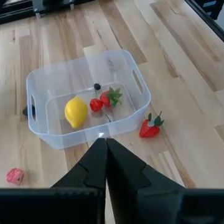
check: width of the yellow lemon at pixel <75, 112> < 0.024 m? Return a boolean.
false
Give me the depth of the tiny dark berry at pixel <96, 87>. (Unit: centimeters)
~41.4 cm
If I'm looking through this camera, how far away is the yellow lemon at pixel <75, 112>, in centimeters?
~35.8 cm
